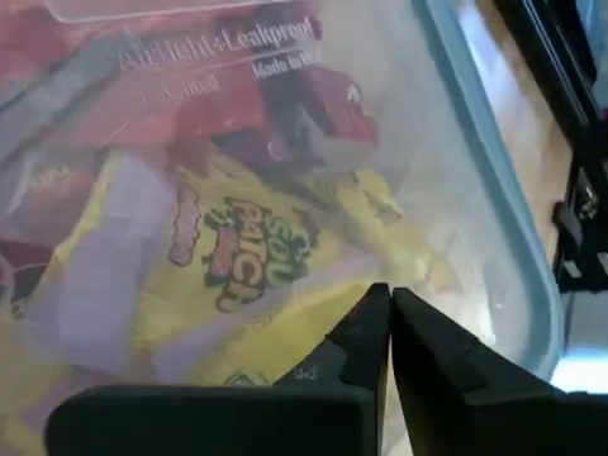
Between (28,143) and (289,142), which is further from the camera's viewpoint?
(289,142)

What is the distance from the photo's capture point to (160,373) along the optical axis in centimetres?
11.3

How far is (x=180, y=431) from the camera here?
1.47 inches

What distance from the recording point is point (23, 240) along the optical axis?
101 mm

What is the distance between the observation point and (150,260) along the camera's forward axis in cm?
11.7

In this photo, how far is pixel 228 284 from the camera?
0.128m

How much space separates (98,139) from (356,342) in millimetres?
88

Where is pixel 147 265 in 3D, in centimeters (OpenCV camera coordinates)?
(-4.3, 1.0, 11.6)

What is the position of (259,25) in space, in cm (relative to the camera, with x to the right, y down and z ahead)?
(-1.6, -7.4, 15.2)

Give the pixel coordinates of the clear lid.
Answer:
[246, 190]

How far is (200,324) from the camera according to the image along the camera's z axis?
0.121 m

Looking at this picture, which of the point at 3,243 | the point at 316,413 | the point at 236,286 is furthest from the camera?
the point at 236,286

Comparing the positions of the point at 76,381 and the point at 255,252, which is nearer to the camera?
the point at 76,381

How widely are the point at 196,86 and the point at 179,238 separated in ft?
0.163

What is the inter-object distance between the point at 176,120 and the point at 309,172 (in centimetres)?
5.2

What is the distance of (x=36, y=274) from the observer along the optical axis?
10.2 centimetres

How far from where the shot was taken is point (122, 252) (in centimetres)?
11.3

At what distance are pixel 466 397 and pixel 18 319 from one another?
9.9cm
